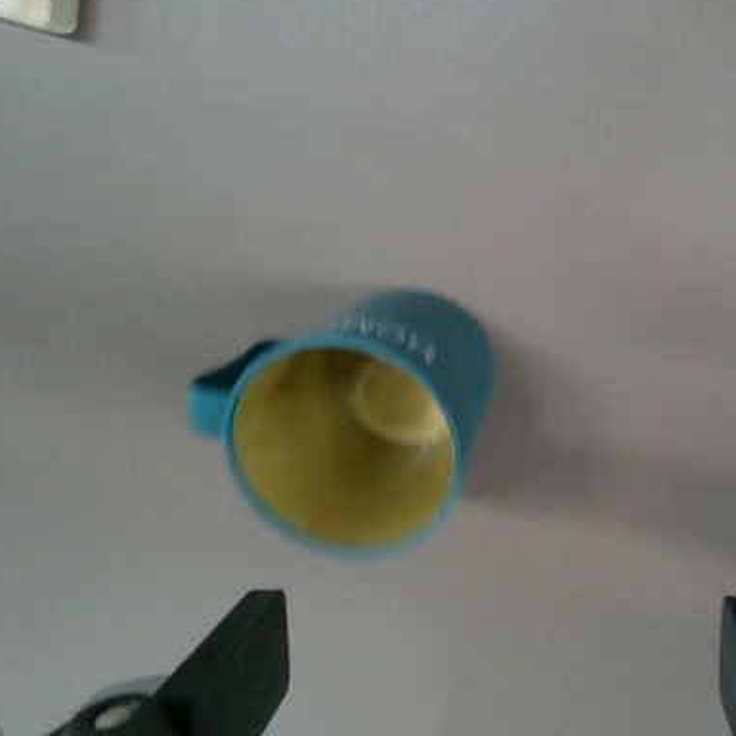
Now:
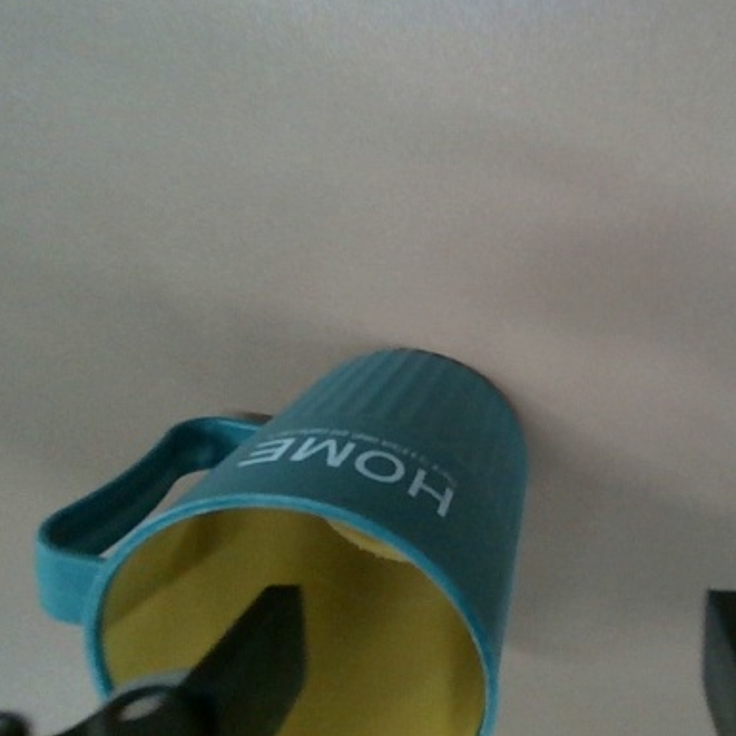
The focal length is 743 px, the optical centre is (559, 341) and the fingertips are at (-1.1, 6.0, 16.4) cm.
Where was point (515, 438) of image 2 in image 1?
[482, 348]
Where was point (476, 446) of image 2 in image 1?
[453, 340]
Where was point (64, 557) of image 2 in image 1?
[206, 391]
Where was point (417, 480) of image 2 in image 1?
[412, 342]
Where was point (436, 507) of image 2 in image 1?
[424, 359]
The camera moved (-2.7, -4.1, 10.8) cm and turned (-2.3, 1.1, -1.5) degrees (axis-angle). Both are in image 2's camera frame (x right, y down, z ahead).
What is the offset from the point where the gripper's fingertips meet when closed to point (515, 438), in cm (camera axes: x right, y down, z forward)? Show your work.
Same point in image 1: (482, 348)
Lens distortion: small
With the camera's turn undone = (482, 348) rotated by (2.3, -1.1, 1.5) degrees = (468, 316)
Disparity in y = 316 - 438 = -122 px
Pixels from centre = 316 - 341 = -25 px
Depth = (focal length * move down - pixels from centre * move ahead) / disparity = (743 * (-4.1) - (-25) * 10.8) / (-122) = (-3046.3 - (-270)) / (-122) = -2776.3 / (-122) = 22.8 cm
Right of the camera = (x - centre x) * depth / focal length = (515 - 559) * 22.8 / 743 = -1.4 cm
Down from the camera = (y - centre y) * depth / focal length = (438 - 341) * 22.8 / 743 = 3.0 cm
From the fingertips = (right, down, depth) - fingertips = (-1.4, 3.0, 22.8) - (-1.1, 6.0, 16.4) = (-0.3, -3.0, 6.4) cm
Between the fingers? no
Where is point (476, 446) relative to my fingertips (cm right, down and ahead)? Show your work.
Same point in image 1: (453, 340)
Lens distortion: small
With the camera's turn undone = (453, 340) rotated by (2.3, -1.1, 1.5) degrees = (439, 307)
Disparity in y = 307 - 446 = -139 px
Pixels from centre = 307 - 341 = -34 px
Depth = (focal length * move down - pixels from centre * move ahead) / disparity = (743 * (-4.1) - (-34) * 10.8) / (-139) = (-3046.3 - (-367.2)) / (-139) = -2679.1 / (-139) = 19.3 cm
Right of the camera = (x - centre x) * depth / focal length = (476 - 559) * 19.3 / 743 = -2.2 cm
Down from the camera = (y - centre y) * depth / focal length = (446 - 341) * 19.3 / 743 = 2.7 cm
From the fingertips = (right, down, depth) - fingertips = (-2.2, 2.7, 19.3) - (-1.1, 6.0, 16.4) = (-1.1, -3.3, 2.9) cm
Between the fingers? no
